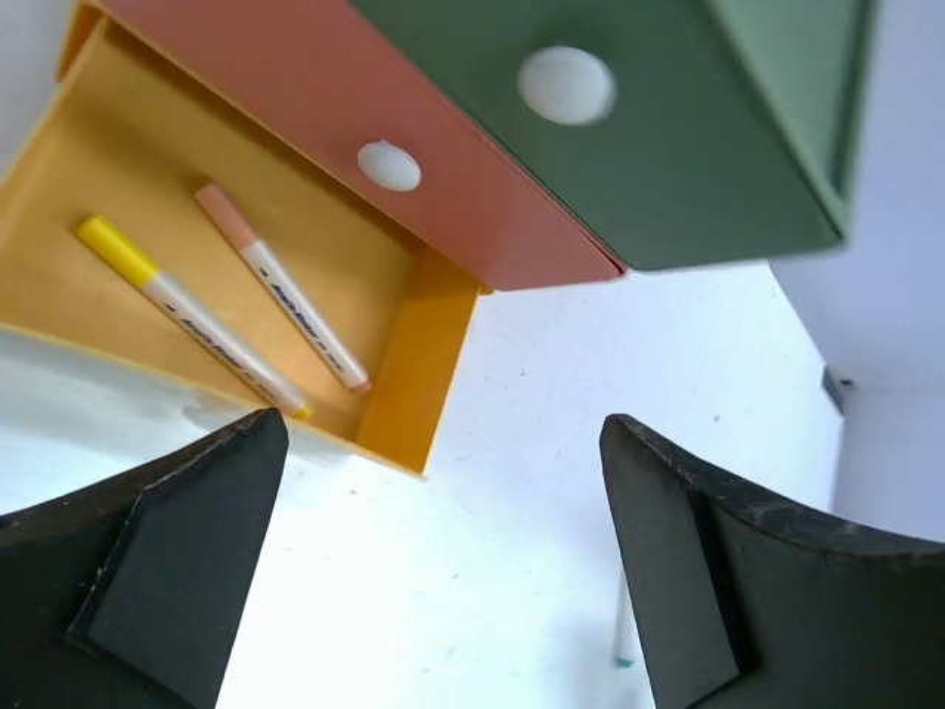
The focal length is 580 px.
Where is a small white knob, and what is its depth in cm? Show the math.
Position in the image: (386, 163)
Opposite edges: (359, 150), (418, 182)
Size in the image = sqrt((418 - 359)**2 + (182 - 150)**2) = 67 px
Physical size ~ 2.2 cm
Distance = focal length * physical size / size in the image = 580 * 2.2 / 67 = 19.0 cm
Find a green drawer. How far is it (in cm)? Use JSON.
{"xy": [719, 158], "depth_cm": 14.6}
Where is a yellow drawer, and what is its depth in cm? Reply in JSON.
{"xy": [133, 133], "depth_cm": 23.8}
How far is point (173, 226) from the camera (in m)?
0.248
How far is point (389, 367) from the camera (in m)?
0.314
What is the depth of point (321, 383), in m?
0.295
